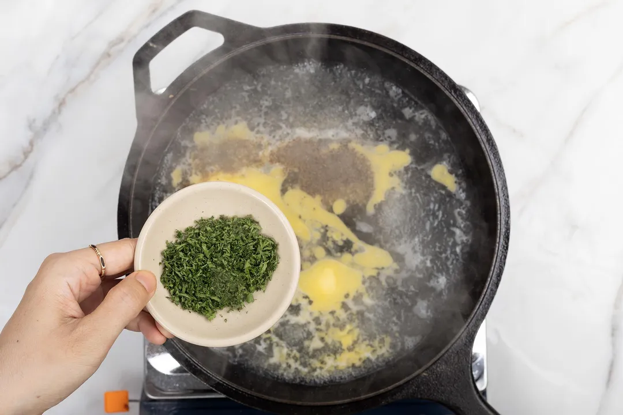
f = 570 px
Along the viewing direction, how far away is the small ceramic bowl, in cm? Round it.
From the lens, the small ceramic bowl is about 41 centimeters away.
Which of point (x=101, y=317) and the skillet handle @ (x=176, y=31) is at the front, depth-wise?
Looking at point (x=101, y=317) and the skillet handle @ (x=176, y=31), what sits nearer the lens is point (x=101, y=317).
Along the viewing direction, how far away is point (x=186, y=231), in cm? Round it.
The z-distance from the camera to point (x=186, y=231) is 40 centimeters.
Point (x=243, y=197) and point (x=324, y=228): which one is nearer to the camera?
Between point (x=324, y=228) and point (x=243, y=197), the nearer to the camera turns out to be point (x=243, y=197).
